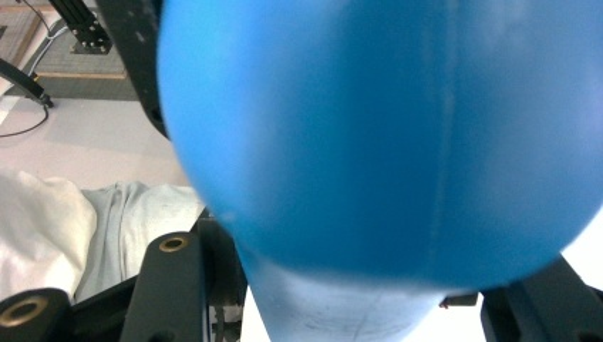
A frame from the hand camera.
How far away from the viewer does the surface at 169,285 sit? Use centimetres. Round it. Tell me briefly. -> Looking through the camera, the surface at 169,285 is about 6 cm away.
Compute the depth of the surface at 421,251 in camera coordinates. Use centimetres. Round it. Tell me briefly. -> Measured from the camera, the surface at 421,251 is 5 cm away.
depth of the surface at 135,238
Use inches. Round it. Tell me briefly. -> The range from the camera to the surface at 135,238 is 16 in.
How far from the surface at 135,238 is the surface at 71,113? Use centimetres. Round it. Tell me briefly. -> The straight-line distance between the surface at 71,113 and the surface at 135,238 is 115 cm.
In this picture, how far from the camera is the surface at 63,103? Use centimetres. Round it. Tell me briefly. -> The surface at 63,103 appears at a camera distance of 128 cm.
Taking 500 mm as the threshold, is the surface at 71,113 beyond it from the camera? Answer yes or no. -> Yes.
